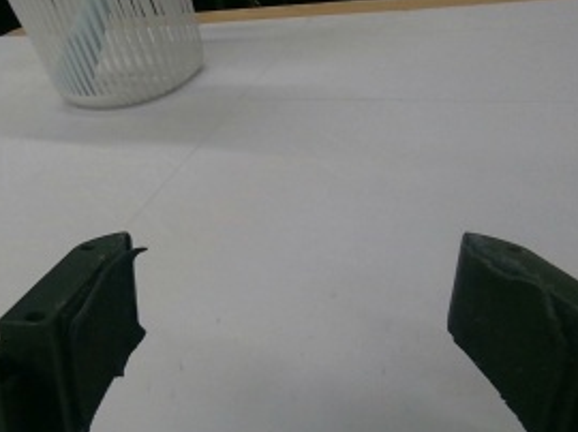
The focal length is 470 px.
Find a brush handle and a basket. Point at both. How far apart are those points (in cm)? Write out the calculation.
Brush handle: at (86, 26), depth: about 30.2 cm
Basket: at (114, 58), depth: about 31.8 cm
Difference across the image: about 2.0 cm
Depth difference = 31.8 - 30.2 = 1.6 cm
Distance = sqrt(difference across the image^2 + depth difference^2) = sqrt(2.0^2 + 1.6^2) = 2.6 cm
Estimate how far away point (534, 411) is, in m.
0.076
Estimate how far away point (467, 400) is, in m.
0.140
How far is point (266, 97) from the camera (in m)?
0.312
